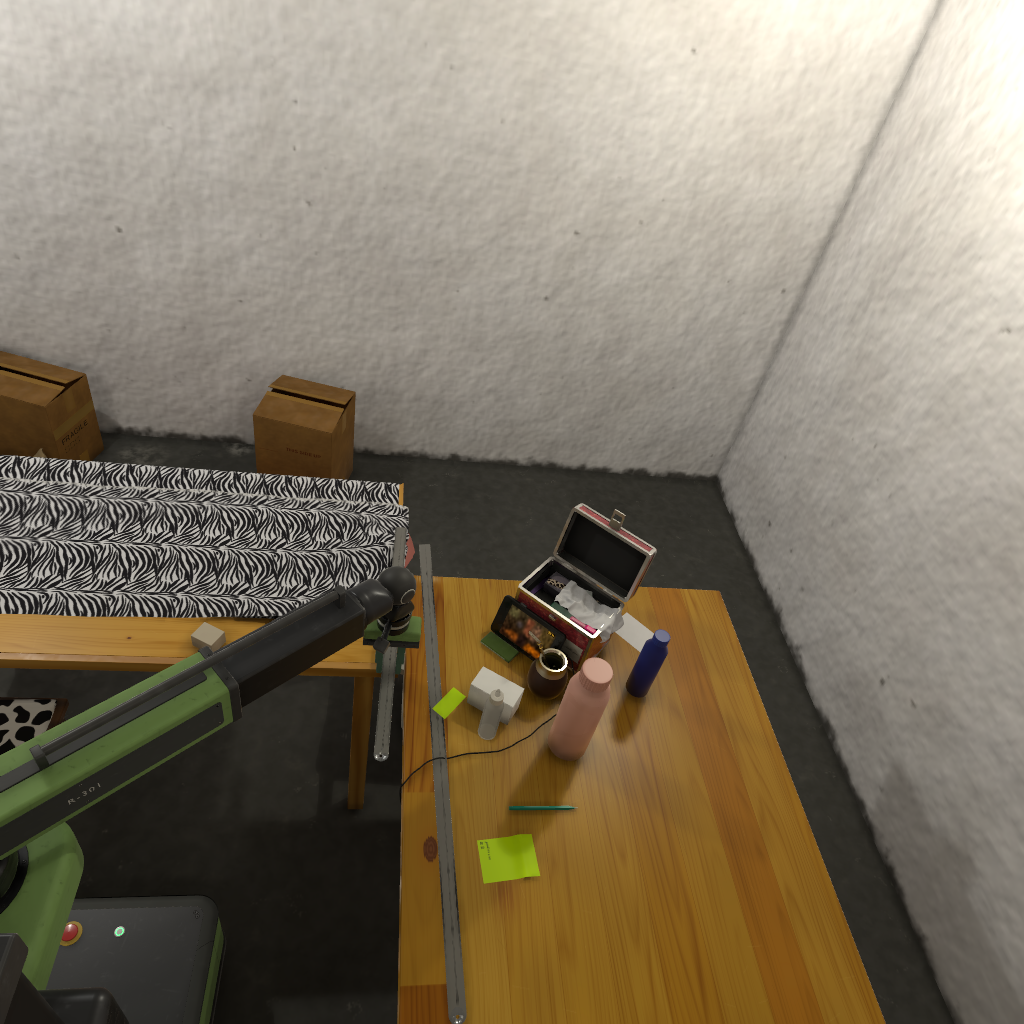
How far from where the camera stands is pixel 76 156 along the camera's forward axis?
94.46 inches

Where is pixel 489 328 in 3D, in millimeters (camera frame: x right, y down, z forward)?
(-89, -729, 2954)

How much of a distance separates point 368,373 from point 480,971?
91.37 inches

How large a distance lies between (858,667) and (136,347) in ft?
9.449

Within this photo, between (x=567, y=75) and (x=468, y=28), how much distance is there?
337 millimetres

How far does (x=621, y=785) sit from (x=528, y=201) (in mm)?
2004

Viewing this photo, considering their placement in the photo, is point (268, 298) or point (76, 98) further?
point (268, 298)

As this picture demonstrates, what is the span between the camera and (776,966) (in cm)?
129.3

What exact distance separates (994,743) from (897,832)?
49.9cm

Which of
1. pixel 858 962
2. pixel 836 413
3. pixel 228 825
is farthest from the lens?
pixel 836 413

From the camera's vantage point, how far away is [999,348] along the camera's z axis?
6.585 feet

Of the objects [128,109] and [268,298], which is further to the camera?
[268,298]

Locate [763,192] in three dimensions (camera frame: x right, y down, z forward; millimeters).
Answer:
(906, -1151, 2680)

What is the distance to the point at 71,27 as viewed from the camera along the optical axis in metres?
2.166

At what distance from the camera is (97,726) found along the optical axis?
3.362ft

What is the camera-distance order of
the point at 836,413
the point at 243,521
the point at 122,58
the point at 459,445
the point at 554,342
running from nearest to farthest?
1. the point at 243,521
2. the point at 122,58
3. the point at 836,413
4. the point at 554,342
5. the point at 459,445

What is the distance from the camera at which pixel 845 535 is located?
2606mm

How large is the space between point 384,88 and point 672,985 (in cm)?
248.7

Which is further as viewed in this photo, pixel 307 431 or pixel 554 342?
pixel 554 342

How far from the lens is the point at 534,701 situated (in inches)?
63.15

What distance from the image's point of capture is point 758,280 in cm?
291.7

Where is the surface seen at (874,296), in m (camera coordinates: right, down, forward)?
(1.236, -0.735, 2.537)

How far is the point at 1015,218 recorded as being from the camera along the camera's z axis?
198.4 centimetres
